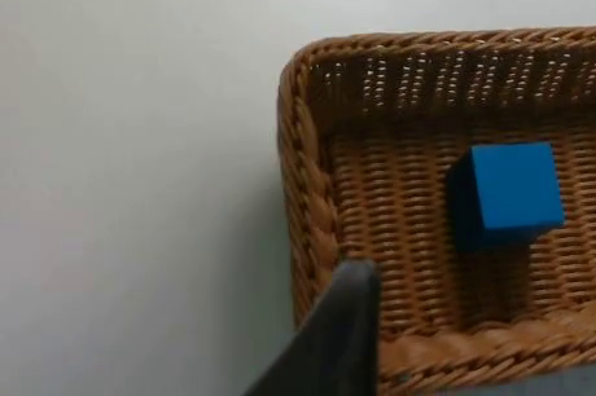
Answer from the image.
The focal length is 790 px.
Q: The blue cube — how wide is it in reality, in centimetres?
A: approx. 7.1 centimeters
